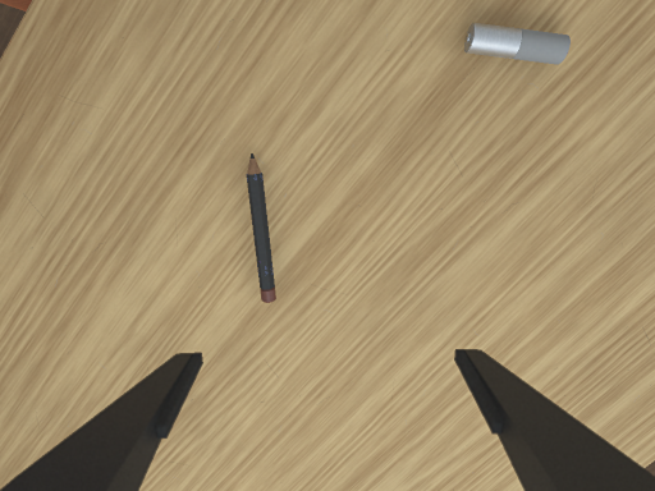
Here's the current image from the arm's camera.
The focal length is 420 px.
Straight-line distance, the battery at (517, 44) to the pencil at (261, 230): 168 millimeters.
Ranking point (174, 322) and the battery at (517, 44) by depth, the farther comes out as point (174, 322).
Along the camera's viewing axis, the pencil at (261, 230) is 246 millimeters out.
The range from the camera to point (403, 230) is 256 millimeters.
Point (479, 197) and point (128, 281) are 223 millimeters apart.
